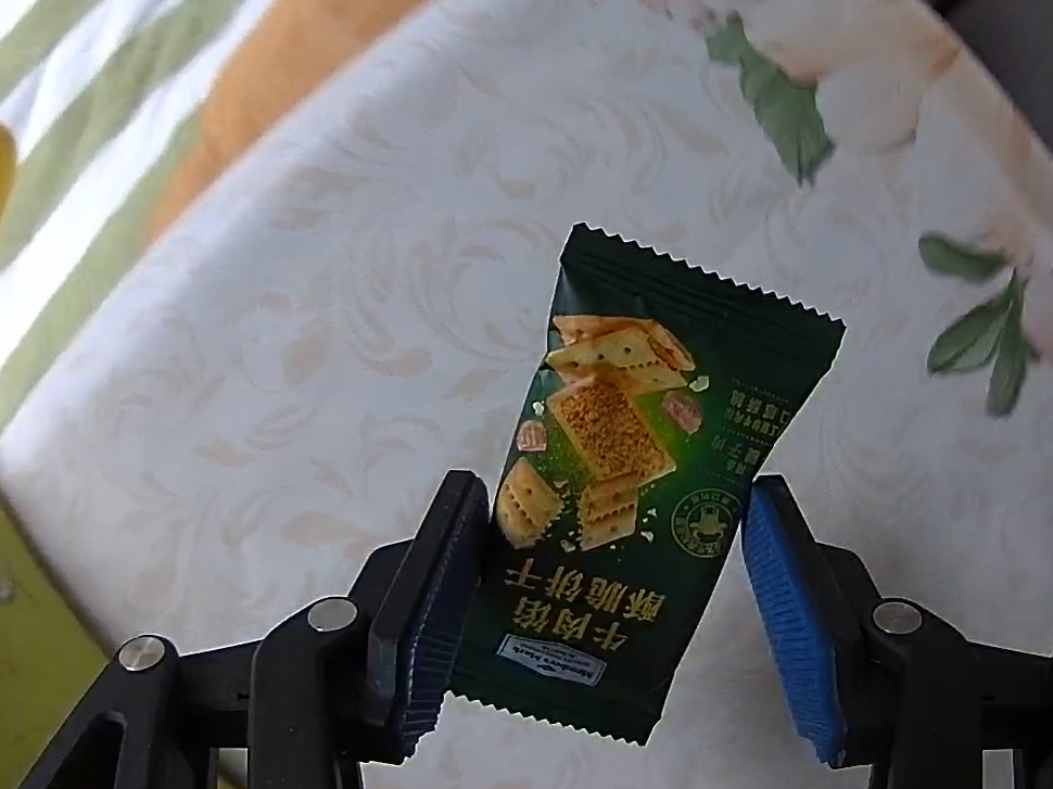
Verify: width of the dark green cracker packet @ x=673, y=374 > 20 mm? Yes
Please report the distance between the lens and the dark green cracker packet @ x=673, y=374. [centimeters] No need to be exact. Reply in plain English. The camera is separated from the dark green cracker packet @ x=673, y=374 by 11 cm.
